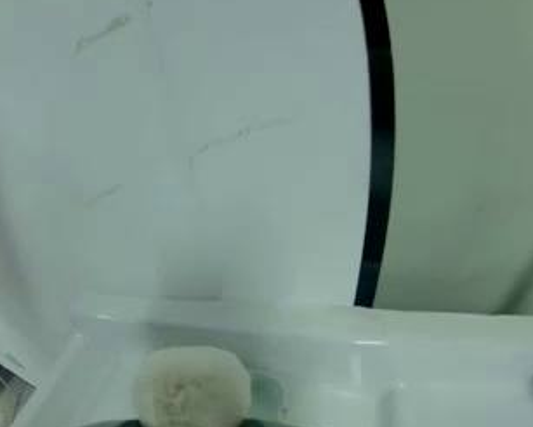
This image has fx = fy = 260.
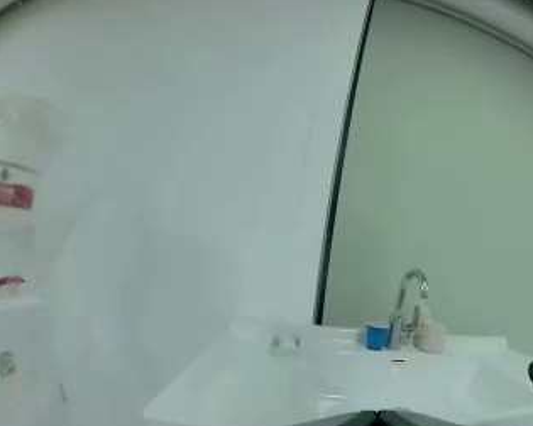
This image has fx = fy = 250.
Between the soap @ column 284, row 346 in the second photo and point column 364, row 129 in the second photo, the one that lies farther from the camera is point column 364, row 129 in the second photo.
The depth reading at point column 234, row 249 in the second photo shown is thirty-three inches.
